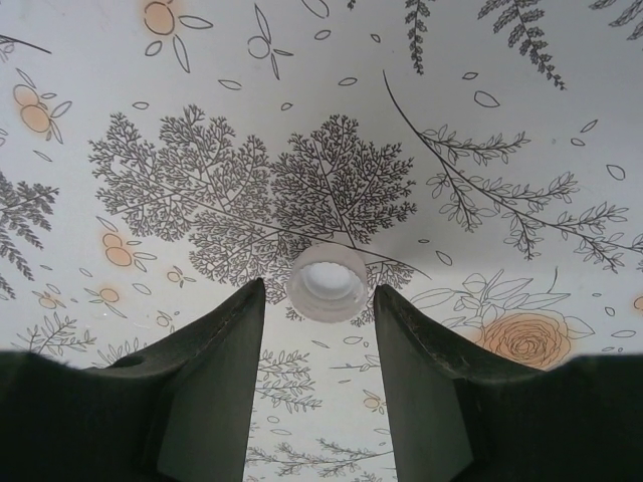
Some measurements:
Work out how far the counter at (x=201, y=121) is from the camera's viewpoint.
The counter at (x=201, y=121) sits 5.3 inches from the camera.

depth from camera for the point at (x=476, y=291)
The point at (x=476, y=291) sits 6.3 inches from the camera.

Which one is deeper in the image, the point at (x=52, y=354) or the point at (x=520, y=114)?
Between the point at (x=520, y=114) and the point at (x=52, y=354), the object deeper in the scene is the point at (x=52, y=354).

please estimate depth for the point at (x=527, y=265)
Looking through the camera, the point at (x=527, y=265) is about 6.0 inches away.

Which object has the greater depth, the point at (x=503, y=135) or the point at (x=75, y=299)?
Depth comparison of the point at (x=503, y=135) and the point at (x=75, y=299): the farther is the point at (x=75, y=299).

